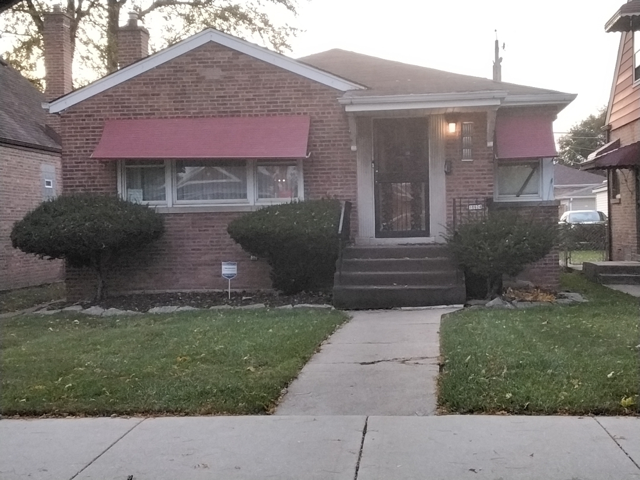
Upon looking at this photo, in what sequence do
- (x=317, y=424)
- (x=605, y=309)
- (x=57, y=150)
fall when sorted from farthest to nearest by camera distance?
(x=57, y=150) > (x=605, y=309) > (x=317, y=424)

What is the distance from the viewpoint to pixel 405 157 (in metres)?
11.5

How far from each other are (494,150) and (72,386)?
8082 millimetres

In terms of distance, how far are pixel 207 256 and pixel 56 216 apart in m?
2.56

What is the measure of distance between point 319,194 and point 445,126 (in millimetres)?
2465

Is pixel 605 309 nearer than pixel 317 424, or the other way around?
pixel 317 424

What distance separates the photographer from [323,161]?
11281 millimetres

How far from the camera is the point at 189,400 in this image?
499cm

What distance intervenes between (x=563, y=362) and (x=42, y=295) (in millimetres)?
11119

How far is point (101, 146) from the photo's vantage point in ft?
36.0

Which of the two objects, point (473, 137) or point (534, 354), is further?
point (473, 137)

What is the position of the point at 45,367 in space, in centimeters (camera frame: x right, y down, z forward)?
(-258, 120, 616)

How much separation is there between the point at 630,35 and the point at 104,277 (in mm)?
12397

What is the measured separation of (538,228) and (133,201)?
676 cm

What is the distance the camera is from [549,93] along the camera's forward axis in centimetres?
1096

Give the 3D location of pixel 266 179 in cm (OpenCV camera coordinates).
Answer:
(-94, -106, 1146)

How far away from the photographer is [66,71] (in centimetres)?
1636

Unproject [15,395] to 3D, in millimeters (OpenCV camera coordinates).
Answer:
(-2460, 1257, 5297)

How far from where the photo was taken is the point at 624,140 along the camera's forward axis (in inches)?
614

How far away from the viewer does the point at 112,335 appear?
7762 millimetres

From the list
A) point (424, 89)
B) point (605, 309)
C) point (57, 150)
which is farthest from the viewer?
point (57, 150)

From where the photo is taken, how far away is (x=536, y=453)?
3.86m
